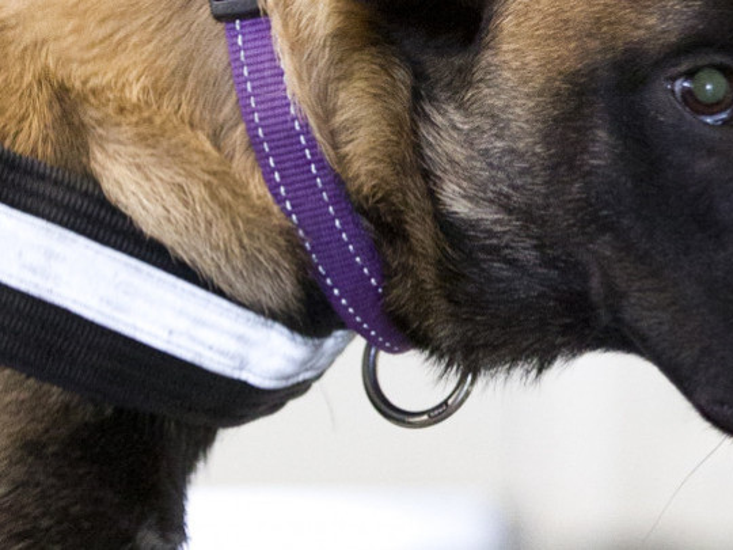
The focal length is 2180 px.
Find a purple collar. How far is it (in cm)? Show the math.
Position in the image: (307, 179)
Edges: (223, 0), (386, 351)
Apparent size = sqrt((386 - 223)^2 + (351 - 0)^2) = 387 px
Physical size ≈ 11.7 cm
Distance from the camera = focal length * physical size / apparent size = 2180 * 11.7 / 387 = 65.9 cm
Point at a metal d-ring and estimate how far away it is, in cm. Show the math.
Position in the image: (409, 414)
Edges: (364, 385), (458, 409)
Apparent size = sqrt((458 - 364)^2 + (409 - 385)^2) = 97 px
Physical size ≈ 3.2 cm
Distance from the camera = focal length * physical size / apparent size = 2180 * 3.2 / 97 = 71.9 cm
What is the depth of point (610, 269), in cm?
67.6
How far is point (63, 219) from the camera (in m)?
0.639
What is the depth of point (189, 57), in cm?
66.5
